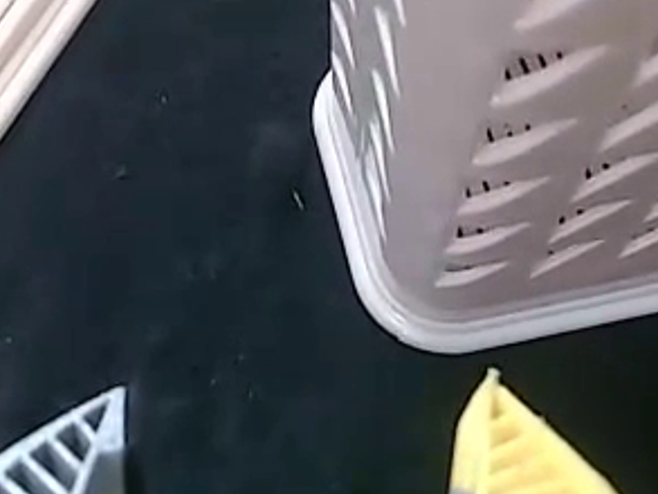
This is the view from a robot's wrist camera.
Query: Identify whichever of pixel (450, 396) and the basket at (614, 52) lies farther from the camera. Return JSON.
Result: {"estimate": "pixel (450, 396)"}
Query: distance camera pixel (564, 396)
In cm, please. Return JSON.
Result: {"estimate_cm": 20.4}
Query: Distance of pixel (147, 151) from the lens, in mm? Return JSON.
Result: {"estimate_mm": 224}
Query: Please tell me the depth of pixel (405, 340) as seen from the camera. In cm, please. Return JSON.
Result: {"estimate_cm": 20.6}
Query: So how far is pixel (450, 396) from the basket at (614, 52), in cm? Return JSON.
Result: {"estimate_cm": 9.6}
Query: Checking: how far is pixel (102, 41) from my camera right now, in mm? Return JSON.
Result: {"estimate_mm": 235}
